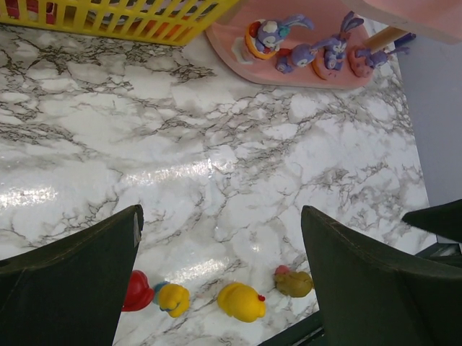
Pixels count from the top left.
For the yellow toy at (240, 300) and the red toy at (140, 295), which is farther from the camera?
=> the yellow toy
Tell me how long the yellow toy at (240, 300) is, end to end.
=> around 6.1 centimeters
